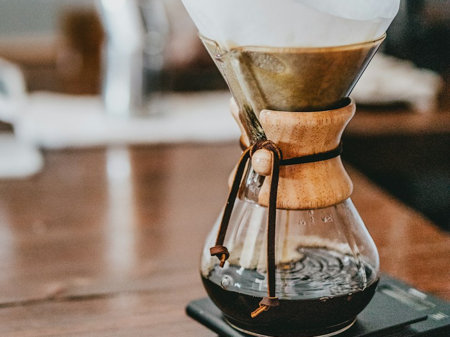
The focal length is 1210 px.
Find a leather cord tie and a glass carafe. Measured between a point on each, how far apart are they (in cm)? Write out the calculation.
Leather cord tie: at (270, 214), depth ≈ 84.2 cm
Glass carafe: at (297, 204), depth ≈ 85.5 cm
Gap in the image plane ≈ 2.1 cm
Depth gap = 85.5 - 84.2 = 1.3 cm
Total distance = √(gap in the image plane² + depth gap²) = √(2.1² + 1.3²) = 2.5 cm
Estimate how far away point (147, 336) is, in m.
0.921
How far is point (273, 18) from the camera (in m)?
0.822
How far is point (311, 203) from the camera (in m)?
0.855
